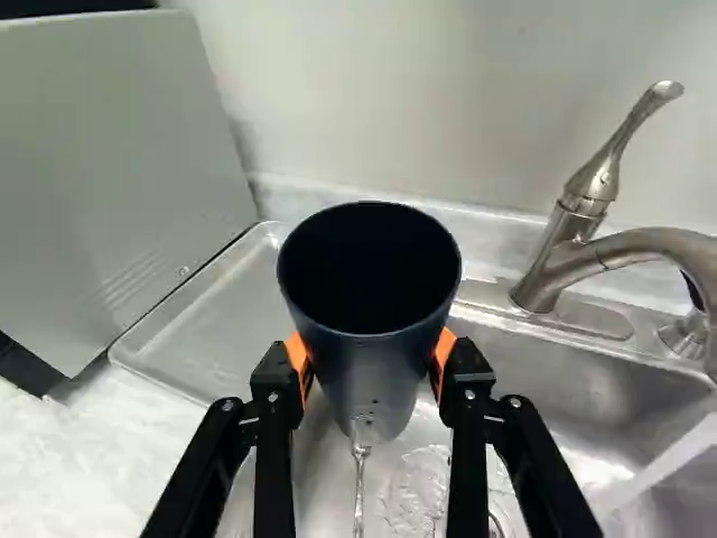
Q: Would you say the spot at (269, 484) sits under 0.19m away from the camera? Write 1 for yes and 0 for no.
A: 1
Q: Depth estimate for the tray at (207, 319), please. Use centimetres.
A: Maybe 37.2cm.
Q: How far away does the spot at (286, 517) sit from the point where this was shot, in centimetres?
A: Close to 8.0cm.
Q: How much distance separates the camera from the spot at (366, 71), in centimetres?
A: The camera is 35.8cm from the spot at (366, 71).
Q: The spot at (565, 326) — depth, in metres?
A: Somewhere near 0.356m.
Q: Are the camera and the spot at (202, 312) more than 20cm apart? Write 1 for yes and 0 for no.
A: 1
